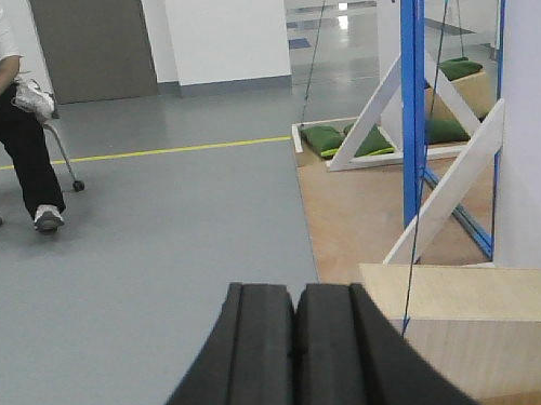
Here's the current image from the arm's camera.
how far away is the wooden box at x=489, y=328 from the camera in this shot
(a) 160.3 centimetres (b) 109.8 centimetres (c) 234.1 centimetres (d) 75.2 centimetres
(b)

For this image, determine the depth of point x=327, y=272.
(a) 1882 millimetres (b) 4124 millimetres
(a)

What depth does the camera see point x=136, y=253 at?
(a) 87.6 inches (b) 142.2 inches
(a)

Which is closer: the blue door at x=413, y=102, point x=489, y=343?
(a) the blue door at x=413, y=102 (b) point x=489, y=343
(b)

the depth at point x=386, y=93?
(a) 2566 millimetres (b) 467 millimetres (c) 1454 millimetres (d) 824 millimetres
(a)

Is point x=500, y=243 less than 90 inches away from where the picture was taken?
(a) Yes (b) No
(a)

